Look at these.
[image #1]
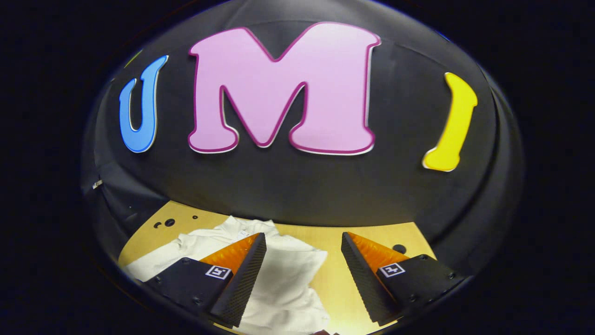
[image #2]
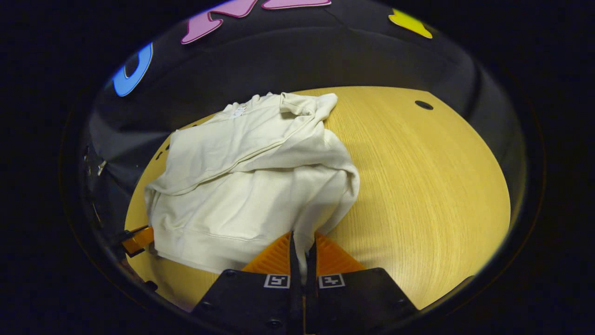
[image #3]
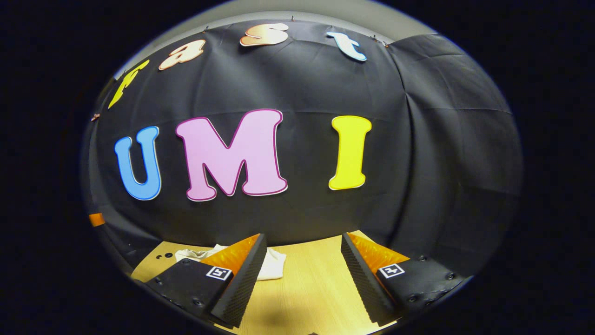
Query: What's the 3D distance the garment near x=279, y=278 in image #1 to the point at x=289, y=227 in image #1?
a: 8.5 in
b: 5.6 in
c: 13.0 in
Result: a
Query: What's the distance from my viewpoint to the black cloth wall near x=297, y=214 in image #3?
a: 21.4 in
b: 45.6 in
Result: a
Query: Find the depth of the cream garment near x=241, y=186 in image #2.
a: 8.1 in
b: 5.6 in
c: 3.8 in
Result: a
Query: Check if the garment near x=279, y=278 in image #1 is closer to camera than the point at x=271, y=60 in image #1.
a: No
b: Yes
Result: a
